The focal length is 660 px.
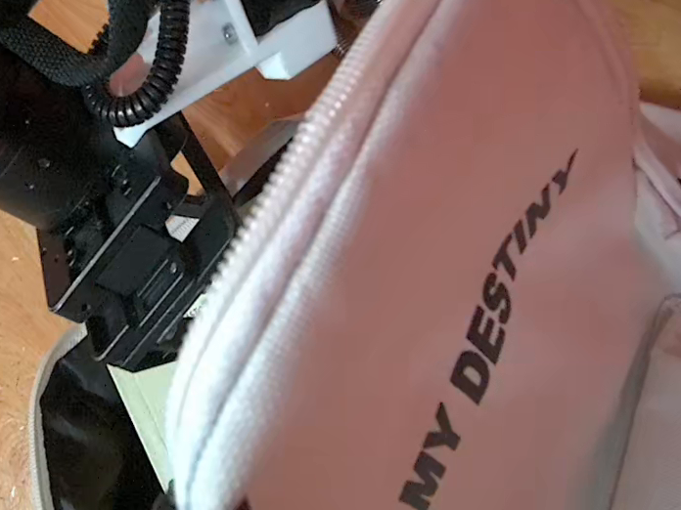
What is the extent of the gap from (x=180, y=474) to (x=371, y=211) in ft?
0.143

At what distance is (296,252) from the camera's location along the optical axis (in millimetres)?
93

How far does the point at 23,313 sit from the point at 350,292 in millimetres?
337

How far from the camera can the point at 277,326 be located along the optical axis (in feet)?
0.295

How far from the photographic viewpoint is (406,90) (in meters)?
0.106

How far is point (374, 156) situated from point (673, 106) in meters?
0.285

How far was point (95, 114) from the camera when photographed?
0.691 ft

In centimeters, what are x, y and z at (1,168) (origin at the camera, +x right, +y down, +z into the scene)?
(-11.1, -2.6, 19.6)

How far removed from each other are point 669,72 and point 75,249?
0.939 feet

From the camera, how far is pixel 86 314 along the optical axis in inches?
8.97

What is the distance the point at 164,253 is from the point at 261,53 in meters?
0.076

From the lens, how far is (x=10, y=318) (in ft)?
1.238

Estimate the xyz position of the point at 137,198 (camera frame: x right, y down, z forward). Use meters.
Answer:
(-0.069, -0.018, 0.213)

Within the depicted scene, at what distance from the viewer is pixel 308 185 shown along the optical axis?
9.5 cm

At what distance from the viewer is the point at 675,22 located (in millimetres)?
347

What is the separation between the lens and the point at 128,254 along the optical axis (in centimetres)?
22.0

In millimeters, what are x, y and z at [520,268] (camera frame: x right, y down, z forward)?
(36, 1, 154)
